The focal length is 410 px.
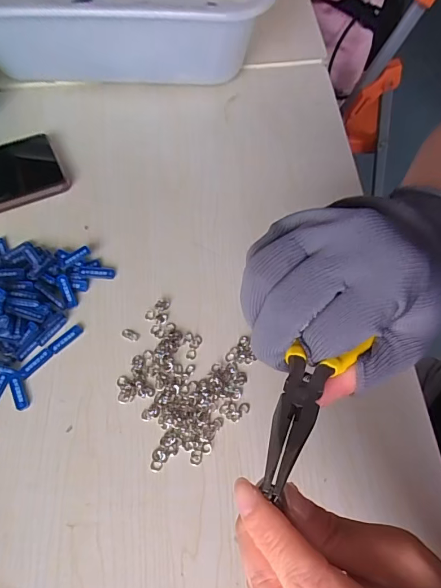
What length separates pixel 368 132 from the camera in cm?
97.4

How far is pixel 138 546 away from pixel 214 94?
0.456 metres

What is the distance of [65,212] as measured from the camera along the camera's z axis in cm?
40.4

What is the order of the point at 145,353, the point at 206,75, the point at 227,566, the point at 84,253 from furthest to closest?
the point at 206,75
the point at 84,253
the point at 145,353
the point at 227,566

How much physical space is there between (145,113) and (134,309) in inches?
9.53

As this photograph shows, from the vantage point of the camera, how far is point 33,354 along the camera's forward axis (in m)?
0.316

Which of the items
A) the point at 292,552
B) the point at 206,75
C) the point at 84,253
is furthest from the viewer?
the point at 206,75

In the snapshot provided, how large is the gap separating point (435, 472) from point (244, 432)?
0.134 m

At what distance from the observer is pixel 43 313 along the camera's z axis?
33.0cm

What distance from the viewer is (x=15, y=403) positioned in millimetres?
292

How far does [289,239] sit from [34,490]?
0.236 m

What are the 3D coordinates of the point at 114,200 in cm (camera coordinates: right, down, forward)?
(-10.2, -8.2, 41.5)

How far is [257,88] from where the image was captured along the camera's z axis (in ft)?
1.678

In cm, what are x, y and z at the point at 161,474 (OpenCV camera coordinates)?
(-4.2, 12.7, 26.3)

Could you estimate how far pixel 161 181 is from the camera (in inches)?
17.25

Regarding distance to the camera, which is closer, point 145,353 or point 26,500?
point 26,500

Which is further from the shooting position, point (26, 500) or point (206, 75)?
point (206, 75)

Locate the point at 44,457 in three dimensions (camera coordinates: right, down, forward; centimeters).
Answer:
(-12.7, 11.8, 27.0)

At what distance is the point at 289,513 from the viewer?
0.139 meters

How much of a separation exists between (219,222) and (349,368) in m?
0.247

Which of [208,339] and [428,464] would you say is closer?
[428,464]

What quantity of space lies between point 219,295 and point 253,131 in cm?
21.6

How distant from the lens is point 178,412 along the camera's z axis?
286 mm
